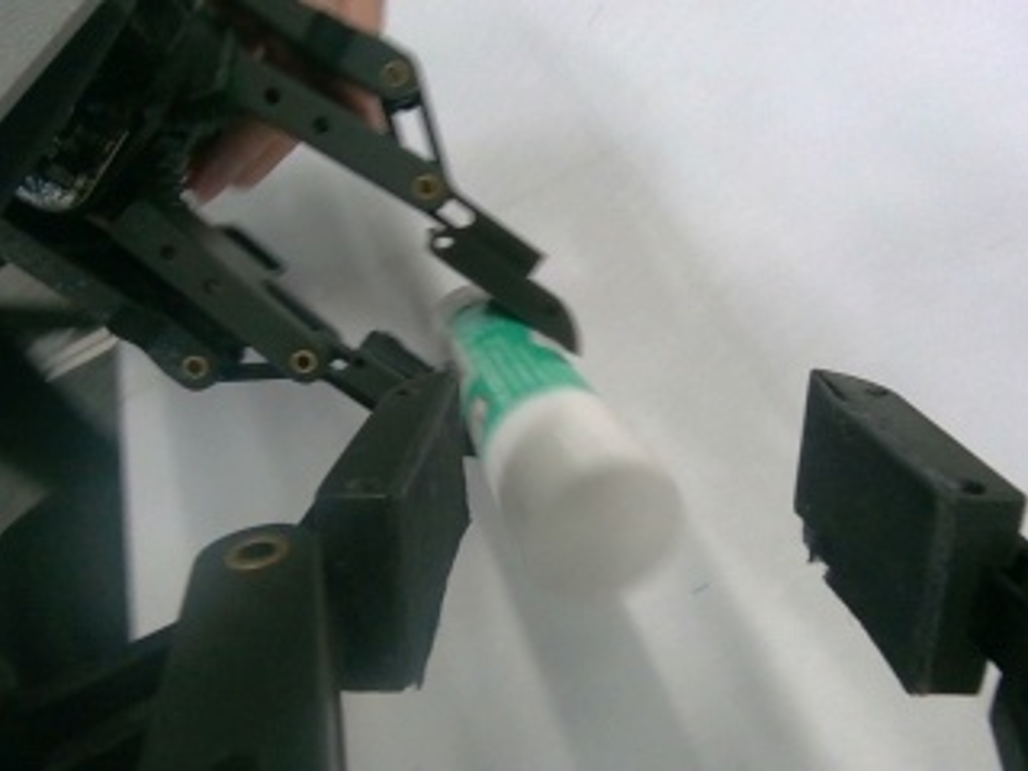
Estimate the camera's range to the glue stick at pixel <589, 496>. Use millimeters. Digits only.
115

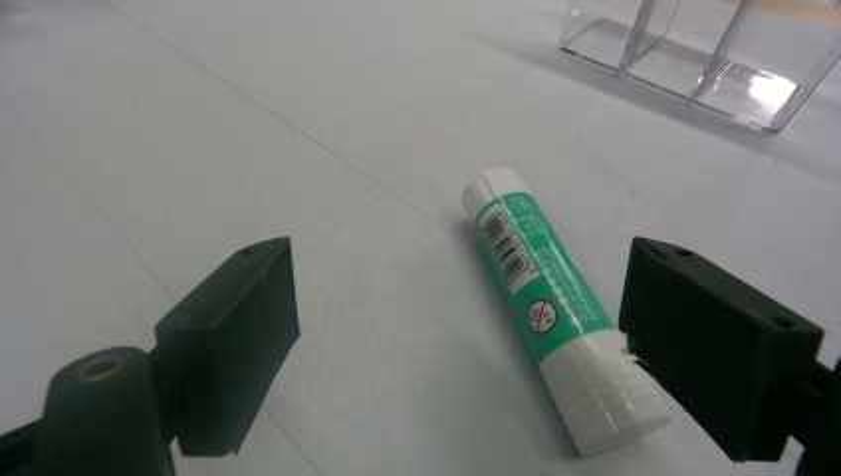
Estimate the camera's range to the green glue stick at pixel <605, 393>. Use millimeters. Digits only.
112

